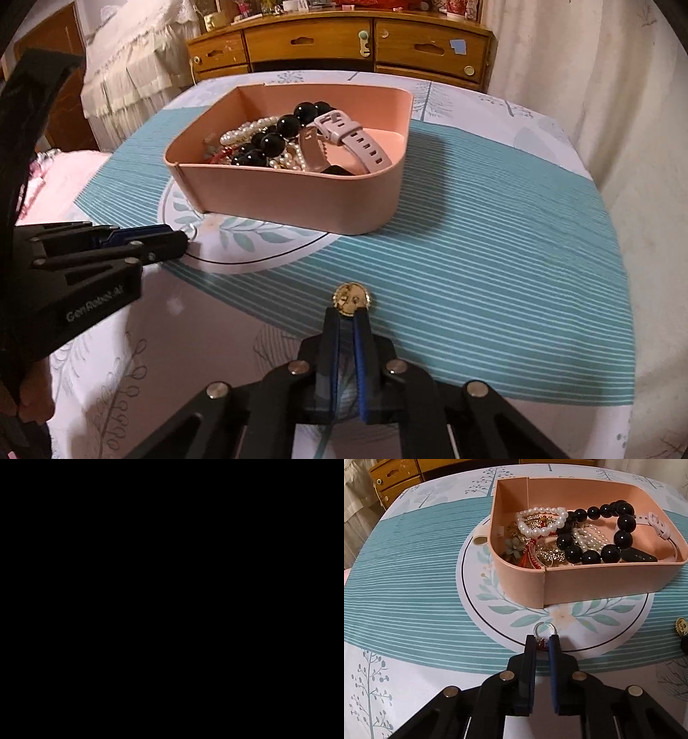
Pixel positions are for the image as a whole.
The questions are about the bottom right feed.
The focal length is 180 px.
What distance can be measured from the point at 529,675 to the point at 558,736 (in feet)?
0.208

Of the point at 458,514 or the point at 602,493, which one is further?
the point at 458,514

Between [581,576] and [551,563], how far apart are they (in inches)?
1.70

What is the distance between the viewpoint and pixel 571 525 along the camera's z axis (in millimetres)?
150

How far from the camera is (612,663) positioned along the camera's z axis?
11.4 cm

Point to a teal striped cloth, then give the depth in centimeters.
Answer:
[407, 584], 17.2 centimeters

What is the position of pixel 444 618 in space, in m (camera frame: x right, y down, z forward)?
(-0.063, 0.017, 0.148)

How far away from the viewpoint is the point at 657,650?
111mm

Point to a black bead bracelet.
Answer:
(613,534)

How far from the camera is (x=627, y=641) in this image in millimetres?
120

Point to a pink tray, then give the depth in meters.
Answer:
(601, 581), 0.115 meters

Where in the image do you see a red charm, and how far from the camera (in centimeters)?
(544,629), 13.4 centimeters

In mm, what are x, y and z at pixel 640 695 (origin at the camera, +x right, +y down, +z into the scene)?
(51, 42, 55)

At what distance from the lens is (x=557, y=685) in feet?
0.248

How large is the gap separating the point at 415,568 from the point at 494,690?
0.170m

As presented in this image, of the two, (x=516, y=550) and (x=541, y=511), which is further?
(x=541, y=511)

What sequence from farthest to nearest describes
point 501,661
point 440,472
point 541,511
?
1. point 440,472
2. point 541,511
3. point 501,661

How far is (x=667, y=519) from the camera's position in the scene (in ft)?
0.403

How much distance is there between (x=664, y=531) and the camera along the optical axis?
100 mm

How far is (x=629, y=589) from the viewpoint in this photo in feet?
0.421

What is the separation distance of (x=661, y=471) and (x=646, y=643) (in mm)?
504
